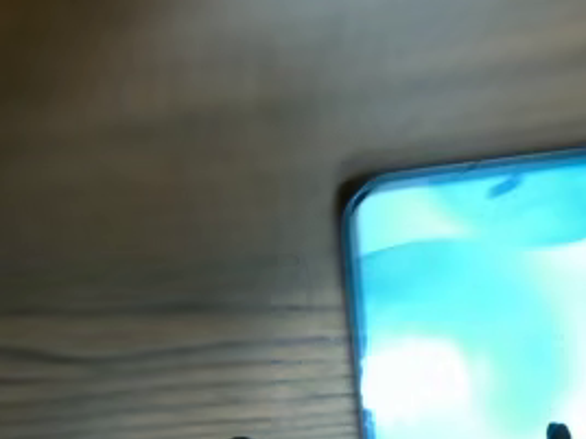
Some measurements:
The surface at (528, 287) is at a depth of 16.8 centimetres.
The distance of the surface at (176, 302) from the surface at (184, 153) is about 3.6 centimetres.
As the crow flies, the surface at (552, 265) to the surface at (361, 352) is 5.1 centimetres.
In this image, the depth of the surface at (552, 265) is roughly 16.6 centimetres.
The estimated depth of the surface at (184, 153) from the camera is 15.9 centimetres.
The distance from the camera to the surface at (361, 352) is 17.3 centimetres.
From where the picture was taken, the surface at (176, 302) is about 17.3 centimetres away.
